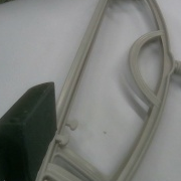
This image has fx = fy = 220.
Q1. How much distance separates the camera from point (103, 17)? Roughly is fine.
A1. Maybe 32 cm.

Q2. How far does point (156, 14) lie from the point of view of this shot? Roughly is fine.
A2. The depth is 30 cm.

Q3. the camera and point (94, 162) more than 44 cm apart?
A3. no

Q4. Is point (96, 77) less than 40 cm from the camera?
A4. yes

Q5. the depth at point (143, 68)? Roughly is fine.
A5. That's 26 cm.

